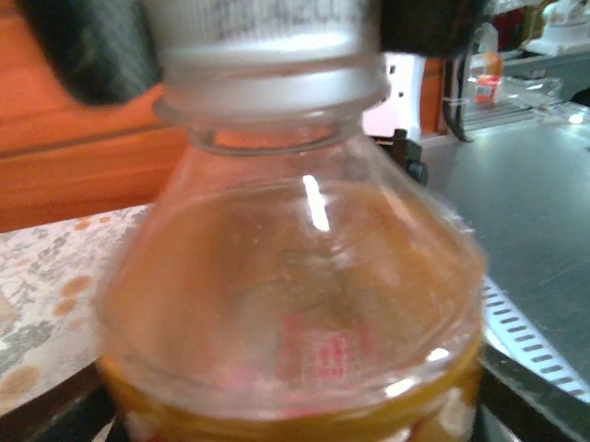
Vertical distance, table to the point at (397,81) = 20.6 cm
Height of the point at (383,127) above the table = 16.2 cm
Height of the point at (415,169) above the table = 12.5 cm
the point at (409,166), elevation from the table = 12.8 cm
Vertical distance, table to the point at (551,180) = 0.0 cm
